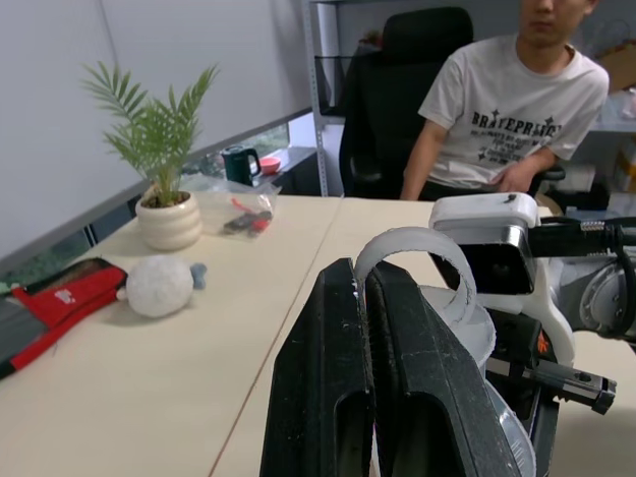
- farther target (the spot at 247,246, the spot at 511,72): spot at 511,72
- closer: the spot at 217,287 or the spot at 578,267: spot at 578,267
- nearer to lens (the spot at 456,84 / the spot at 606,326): spot at 606,326
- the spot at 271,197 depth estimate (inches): 29.8
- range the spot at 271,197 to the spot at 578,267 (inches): 22.6
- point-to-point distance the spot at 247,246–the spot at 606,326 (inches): 19.3
